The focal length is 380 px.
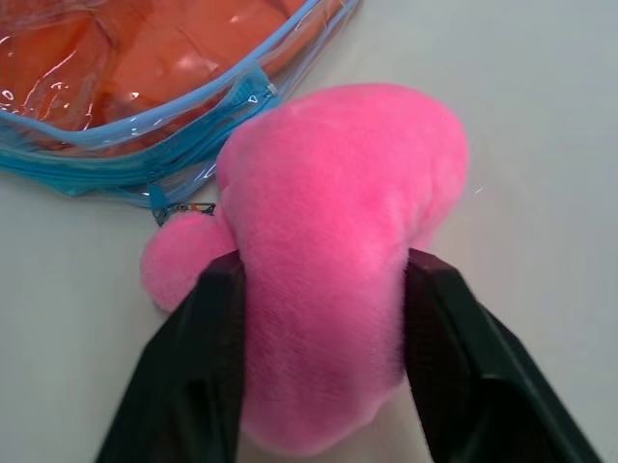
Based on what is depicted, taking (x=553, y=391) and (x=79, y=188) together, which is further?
(x=79, y=188)

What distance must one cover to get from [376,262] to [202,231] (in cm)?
4.4

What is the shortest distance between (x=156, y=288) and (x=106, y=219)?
0.192 feet

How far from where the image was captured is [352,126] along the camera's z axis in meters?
0.087

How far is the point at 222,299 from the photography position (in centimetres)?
6.5

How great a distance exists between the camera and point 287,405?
0.263ft

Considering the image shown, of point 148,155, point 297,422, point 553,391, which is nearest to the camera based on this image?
point 553,391

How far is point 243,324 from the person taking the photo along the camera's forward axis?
0.248ft

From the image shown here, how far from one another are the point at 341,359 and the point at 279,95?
116 mm

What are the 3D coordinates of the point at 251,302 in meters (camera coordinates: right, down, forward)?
(-0.011, 0.015, 0.078)

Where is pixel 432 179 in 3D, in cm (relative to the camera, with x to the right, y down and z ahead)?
(3.1, -1.2, 9.2)

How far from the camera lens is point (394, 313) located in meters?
0.076

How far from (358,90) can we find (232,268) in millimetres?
58

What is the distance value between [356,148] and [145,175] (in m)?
0.095

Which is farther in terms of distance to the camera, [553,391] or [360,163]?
[360,163]

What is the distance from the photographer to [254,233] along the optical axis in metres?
0.081

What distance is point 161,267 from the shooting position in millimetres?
99

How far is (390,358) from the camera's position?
3.05 inches

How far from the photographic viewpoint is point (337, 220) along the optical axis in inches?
3.02

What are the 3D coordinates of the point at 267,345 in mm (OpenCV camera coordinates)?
(-7, 24, 78)

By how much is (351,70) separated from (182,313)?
142 mm

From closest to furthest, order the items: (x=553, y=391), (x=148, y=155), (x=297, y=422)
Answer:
1. (x=553, y=391)
2. (x=297, y=422)
3. (x=148, y=155)

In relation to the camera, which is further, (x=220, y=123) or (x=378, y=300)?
(x=220, y=123)
